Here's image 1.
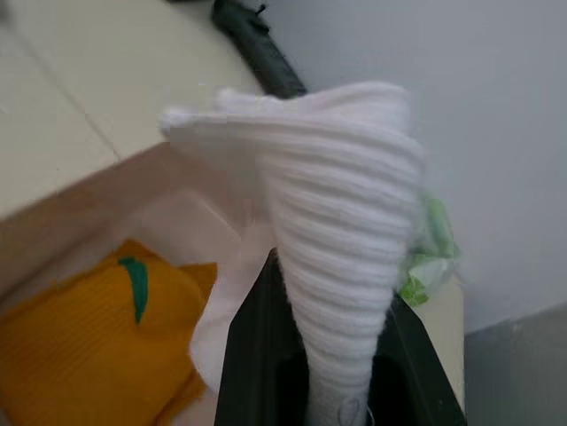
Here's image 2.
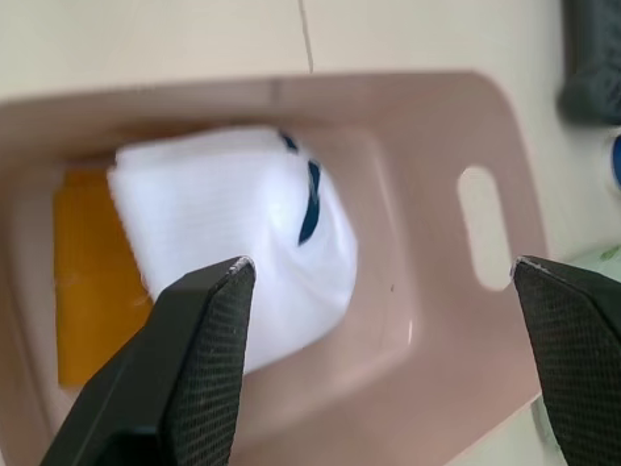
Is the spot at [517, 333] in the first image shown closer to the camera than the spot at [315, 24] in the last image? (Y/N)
N

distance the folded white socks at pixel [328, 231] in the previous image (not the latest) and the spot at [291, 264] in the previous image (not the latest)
About 0.4 inches

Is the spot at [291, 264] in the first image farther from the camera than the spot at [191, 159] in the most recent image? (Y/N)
N

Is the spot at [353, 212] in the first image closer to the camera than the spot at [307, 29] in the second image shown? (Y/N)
Y

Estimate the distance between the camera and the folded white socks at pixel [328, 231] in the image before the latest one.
About 2.3 inches

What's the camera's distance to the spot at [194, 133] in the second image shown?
About 9.2 inches

